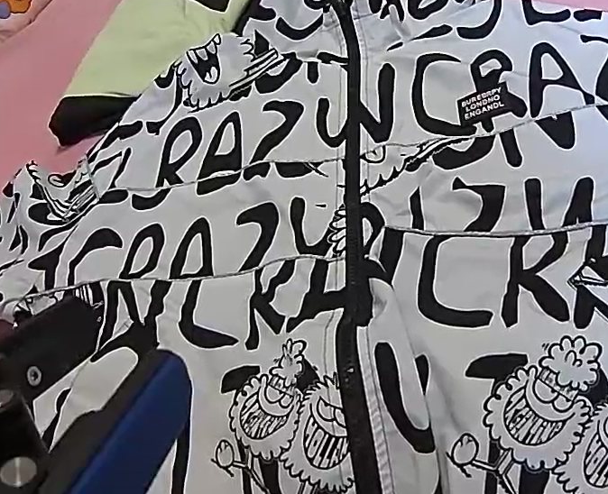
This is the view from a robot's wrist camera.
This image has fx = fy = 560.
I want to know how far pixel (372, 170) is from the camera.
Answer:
Around 17.1 in.
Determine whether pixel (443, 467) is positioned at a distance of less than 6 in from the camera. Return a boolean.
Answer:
False
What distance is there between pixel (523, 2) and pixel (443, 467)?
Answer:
Around 17.2 in.
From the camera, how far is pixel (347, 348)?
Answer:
Around 12.1 in.
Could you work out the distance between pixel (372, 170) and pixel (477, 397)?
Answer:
Around 8.6 in.
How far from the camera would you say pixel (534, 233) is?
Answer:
Around 13.3 in.
